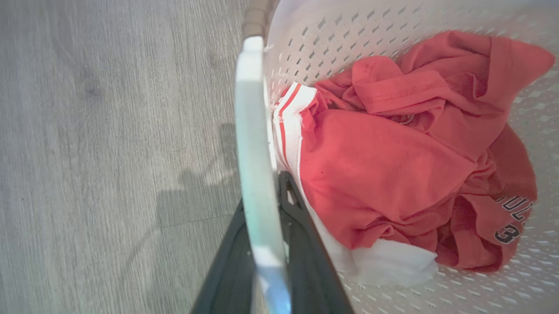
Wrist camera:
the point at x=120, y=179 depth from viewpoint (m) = 0.227
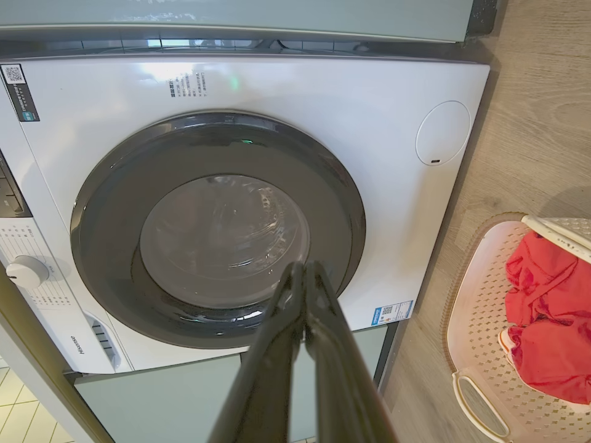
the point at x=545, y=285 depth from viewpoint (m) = 0.389
